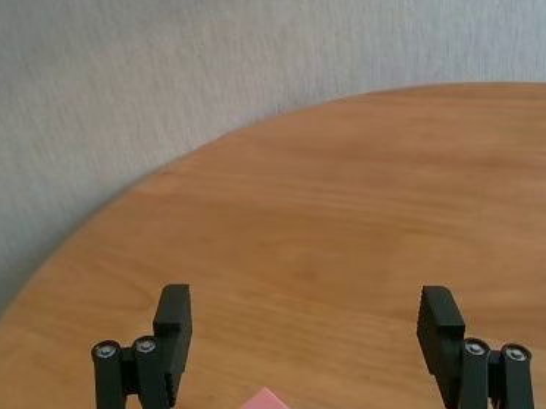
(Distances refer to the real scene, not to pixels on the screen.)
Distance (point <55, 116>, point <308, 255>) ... 0.229 m
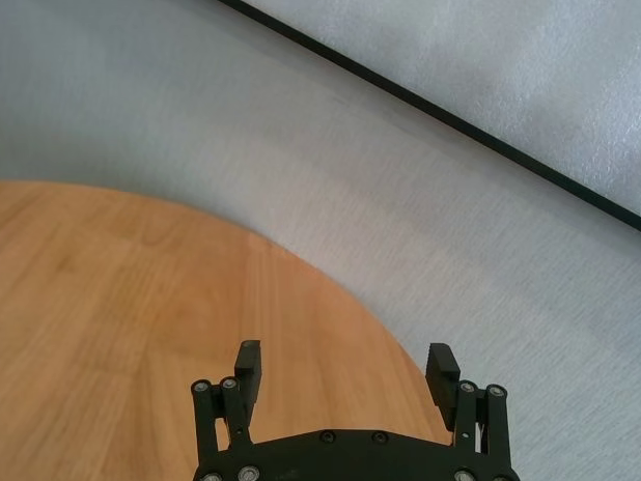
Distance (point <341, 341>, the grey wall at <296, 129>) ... 0.259 m
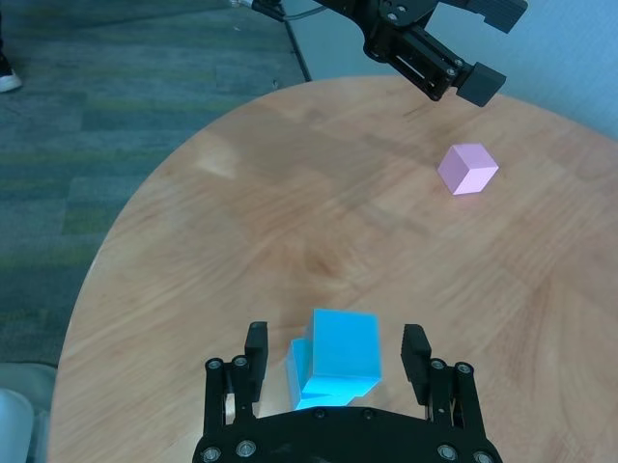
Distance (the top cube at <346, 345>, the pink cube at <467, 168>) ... 0.208 m
